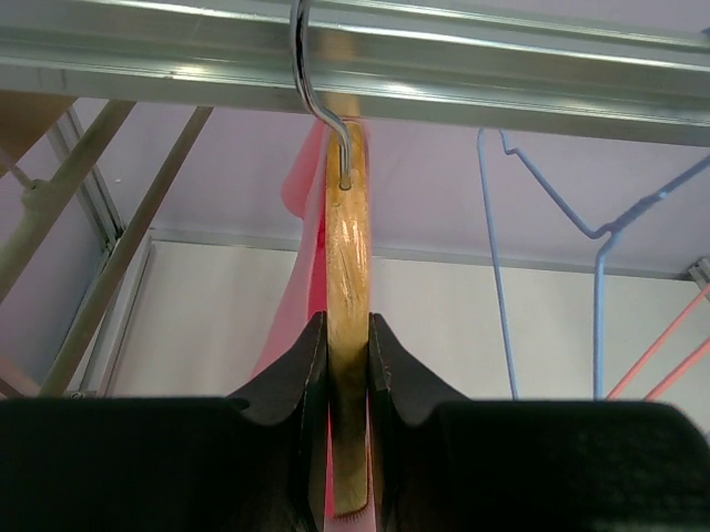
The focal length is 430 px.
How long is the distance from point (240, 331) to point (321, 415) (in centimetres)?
54.9

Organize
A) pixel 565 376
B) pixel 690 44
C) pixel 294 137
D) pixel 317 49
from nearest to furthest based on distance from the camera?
1. pixel 317 49
2. pixel 690 44
3. pixel 294 137
4. pixel 565 376

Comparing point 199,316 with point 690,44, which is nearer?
point 690,44

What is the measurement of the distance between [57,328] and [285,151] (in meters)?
0.376

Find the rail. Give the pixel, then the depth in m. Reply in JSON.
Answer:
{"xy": [511, 71], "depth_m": 0.138}

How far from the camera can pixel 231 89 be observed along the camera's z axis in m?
0.133

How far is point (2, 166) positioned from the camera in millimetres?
180

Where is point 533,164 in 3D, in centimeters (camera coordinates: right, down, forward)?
(25.4, -15.2, 62.0)

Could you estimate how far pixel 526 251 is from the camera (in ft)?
2.559

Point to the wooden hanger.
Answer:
[345, 266]

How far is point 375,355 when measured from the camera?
4.19 inches

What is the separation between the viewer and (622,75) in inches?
5.60

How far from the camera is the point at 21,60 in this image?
125 millimetres

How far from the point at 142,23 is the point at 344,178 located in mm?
71

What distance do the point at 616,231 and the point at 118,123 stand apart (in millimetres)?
761

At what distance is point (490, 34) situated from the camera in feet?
0.436

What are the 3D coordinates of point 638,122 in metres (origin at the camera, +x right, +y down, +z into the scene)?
(0.102, -0.053, 0.154)

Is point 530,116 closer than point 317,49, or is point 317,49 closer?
point 317,49

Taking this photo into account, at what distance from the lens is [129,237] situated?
23.9 centimetres
